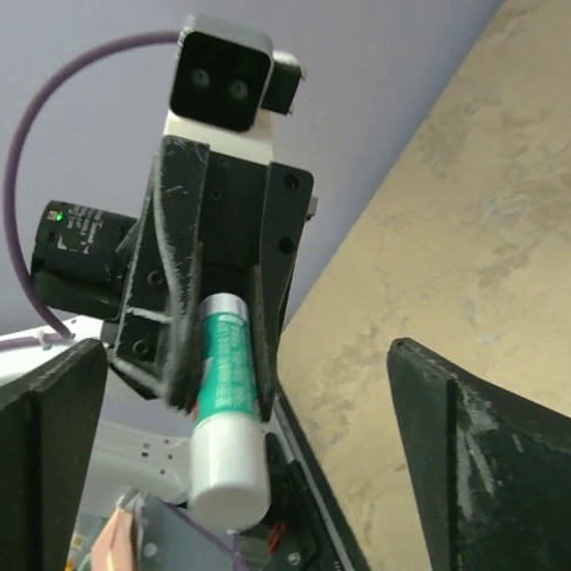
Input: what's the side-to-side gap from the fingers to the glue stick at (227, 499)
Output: left 0.4 centimetres
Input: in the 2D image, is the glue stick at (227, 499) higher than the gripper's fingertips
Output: no
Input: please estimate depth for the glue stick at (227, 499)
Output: 12.1 centimetres
